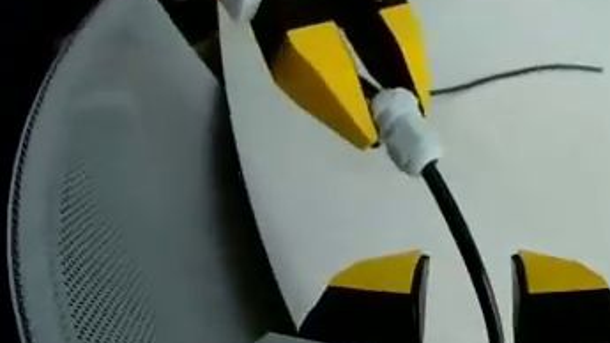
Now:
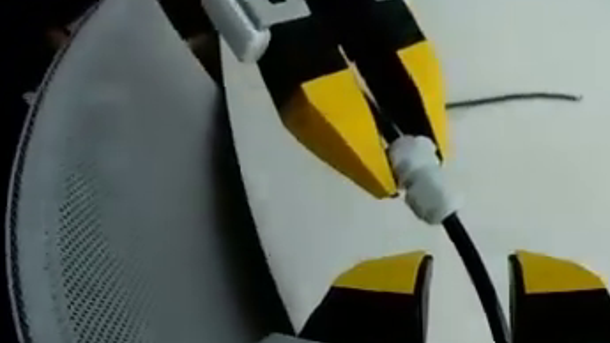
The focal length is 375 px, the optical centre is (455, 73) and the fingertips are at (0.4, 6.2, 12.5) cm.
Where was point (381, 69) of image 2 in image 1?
[364, 29]
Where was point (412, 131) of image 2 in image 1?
[394, 85]
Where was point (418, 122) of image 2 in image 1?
[399, 77]
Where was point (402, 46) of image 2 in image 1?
[384, 7]
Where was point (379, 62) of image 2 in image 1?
[363, 22]
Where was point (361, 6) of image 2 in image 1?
out of view
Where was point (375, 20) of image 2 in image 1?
out of view
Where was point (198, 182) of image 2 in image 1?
[201, 183]
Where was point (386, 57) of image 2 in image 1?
[369, 17]
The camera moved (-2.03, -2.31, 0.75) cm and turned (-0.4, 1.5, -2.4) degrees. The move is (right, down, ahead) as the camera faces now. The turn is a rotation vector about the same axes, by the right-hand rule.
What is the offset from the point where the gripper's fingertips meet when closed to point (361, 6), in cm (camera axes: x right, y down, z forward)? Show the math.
Same point in image 1: out of view, so can't triangulate
Depth by eye ≈ 14.4 cm
Right of the camera ≈ -3.7 cm
Down from the camera ≈ -2.7 cm
Offset = (right, down, depth) − fingertips = (-3.7, -2.7, 14.4) − (0.4, 6.2, 12.5) = (-4.1, -8.9, 1.9) cm
If I closed now, would that point be between the fingertips? no
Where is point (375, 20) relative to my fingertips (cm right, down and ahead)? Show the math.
Same point in image 1: out of view, so can't triangulate
Depth by eye ≈ 14.1 cm
Right of the camera = (x − centre x) × depth / focal length = (375 − 455) × 14.1 / 375 = -3.0 cm
Down from the camera = (y − centre y) × depth / focal length = (20 − 73) × 14.1 / 375 = -2.0 cm
Offset = (right, down, depth) − fingertips = (-3.0, -2.0, 14.1) − (0.4, 6.2, 12.5) = (-3.4, -8.2, 1.6) cm
If I closed now, would that point be between the fingertips? no
